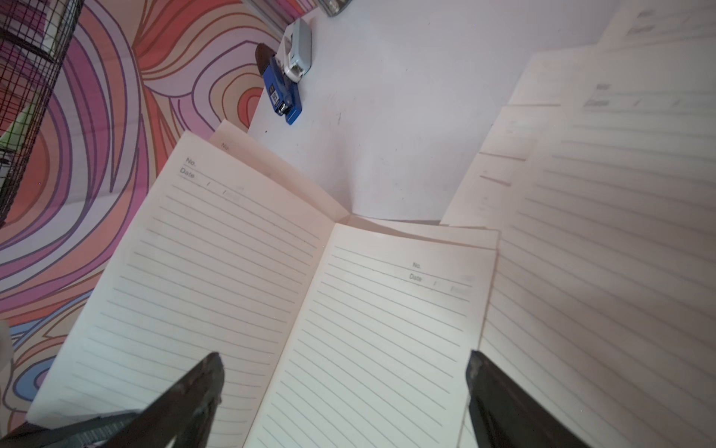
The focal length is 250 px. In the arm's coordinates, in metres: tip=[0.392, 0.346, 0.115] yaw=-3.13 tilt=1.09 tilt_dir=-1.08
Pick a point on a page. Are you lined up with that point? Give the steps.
Page: pixel (205, 282)
Where the gripper would land if lowered straight down: (446, 361)
Error right in the picture: about -0.144 m
Error up in the picture: about 0.051 m
Picture right, in the arm's axes = (cos(yaw), sin(yaw)) = (cos(-3.13), sin(-3.13)) = (-1.000, -0.012)
Picture up, in the arm's axes = (-sin(yaw), cos(yaw)) = (0.012, -1.000)
Move = error right * picture right + error up * picture up = -0.144 * (-1.000, -0.012) + 0.051 * (0.012, -1.000) = (0.145, -0.049) m
Target = tip + move = (0.392, 0.346) + (0.145, -0.049) = (0.537, 0.297) m
Distance to move = sqrt(0.145^2 + (-0.049)^2) = 0.153 m
Lined up (within 0.02 m)? 0.153 >= 0.02, so no
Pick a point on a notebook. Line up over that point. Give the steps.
Notebook: pixel (339, 314)
Where the gripper would land if lowered straight down: (446, 361)
Error right in the picture: about -0.093 m
Error up in the picture: about 0.033 m
Picture right, in the arm's axes = (cos(yaw), sin(yaw)) = (cos(-3.13), sin(-3.13)) = (-1.000, -0.012)
Picture up, in the arm's axes = (-sin(yaw), cos(yaw)) = (0.012, -1.000)
Move = error right * picture right + error up * picture up = -0.093 * (-1.000, -0.012) + 0.033 * (0.012, -1.000) = (0.093, -0.032) m
Target = tip + move = (0.392, 0.346) + (0.093, -0.032) = (0.485, 0.314) m
Distance to move = sqrt(0.093^2 + (-0.032)^2) = 0.098 m
Lined up before the move (within 0.02 m)? 0.098 >= 0.02, so no
